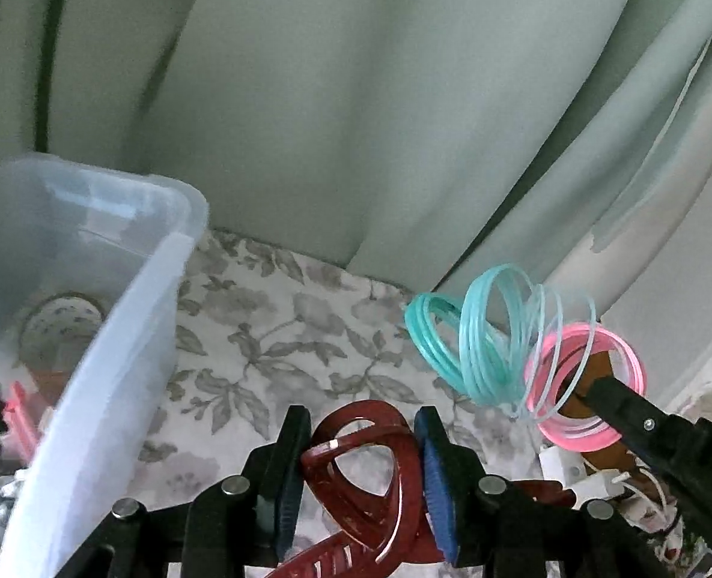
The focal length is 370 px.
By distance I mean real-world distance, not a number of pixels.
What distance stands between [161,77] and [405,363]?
13.31 inches

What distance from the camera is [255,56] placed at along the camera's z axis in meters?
0.227

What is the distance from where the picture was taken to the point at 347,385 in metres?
0.299

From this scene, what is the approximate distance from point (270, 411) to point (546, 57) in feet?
1.065

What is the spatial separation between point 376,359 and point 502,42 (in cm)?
28.1

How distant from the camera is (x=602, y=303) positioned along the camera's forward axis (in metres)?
0.362

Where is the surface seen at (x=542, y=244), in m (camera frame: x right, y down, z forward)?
(0.175, -0.045, 0.316)

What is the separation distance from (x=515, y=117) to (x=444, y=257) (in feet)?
0.494

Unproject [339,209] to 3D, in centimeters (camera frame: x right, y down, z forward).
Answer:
(-1.5, -7.2, 33.0)

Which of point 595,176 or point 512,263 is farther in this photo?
point 512,263

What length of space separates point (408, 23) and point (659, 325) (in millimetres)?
367

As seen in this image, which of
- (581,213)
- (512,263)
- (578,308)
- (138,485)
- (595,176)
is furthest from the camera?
(578,308)

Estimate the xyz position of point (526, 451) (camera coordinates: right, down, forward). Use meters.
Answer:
(0.166, 0.154, 0.306)

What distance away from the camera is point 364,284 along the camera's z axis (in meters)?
0.379

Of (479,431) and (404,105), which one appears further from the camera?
(479,431)

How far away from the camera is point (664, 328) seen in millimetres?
283

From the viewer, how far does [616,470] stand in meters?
0.266

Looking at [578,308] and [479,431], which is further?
[578,308]

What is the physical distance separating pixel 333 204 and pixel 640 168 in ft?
0.914

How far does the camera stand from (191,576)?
0.140ft

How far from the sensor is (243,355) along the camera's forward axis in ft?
0.937

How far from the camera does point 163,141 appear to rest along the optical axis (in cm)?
28.6

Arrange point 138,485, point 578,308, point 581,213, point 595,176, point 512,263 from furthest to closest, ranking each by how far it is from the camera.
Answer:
point 578,308 > point 512,263 > point 581,213 > point 595,176 > point 138,485
